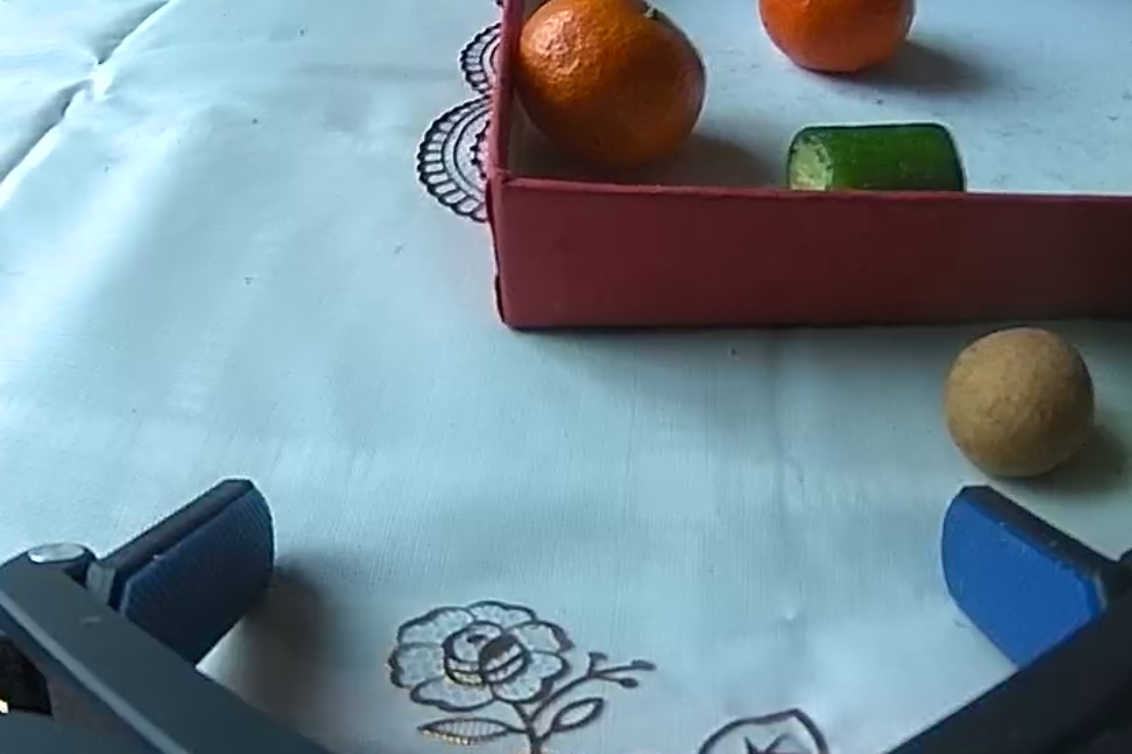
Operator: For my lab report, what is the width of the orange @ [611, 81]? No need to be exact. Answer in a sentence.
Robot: I'd say 0.04 meters.
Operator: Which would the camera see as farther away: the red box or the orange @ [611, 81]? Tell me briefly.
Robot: The red box, I'd say.
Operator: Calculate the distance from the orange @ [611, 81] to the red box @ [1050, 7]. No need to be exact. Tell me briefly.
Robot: approx 0.20 meters
